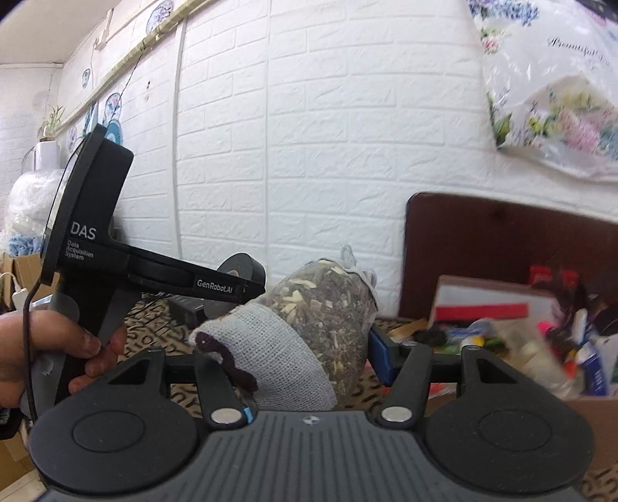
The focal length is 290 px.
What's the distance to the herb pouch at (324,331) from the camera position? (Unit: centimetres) Maybe 9.7 cm.
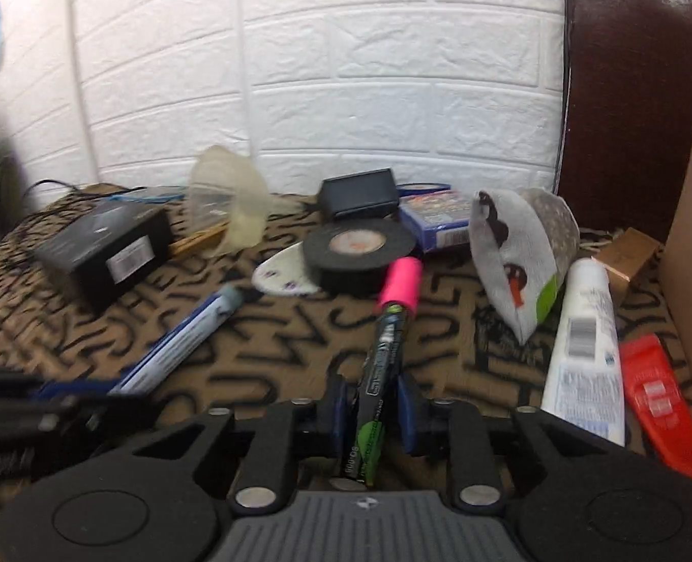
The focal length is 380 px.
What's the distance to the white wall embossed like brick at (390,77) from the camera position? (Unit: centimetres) Maybe 28.4 cm.
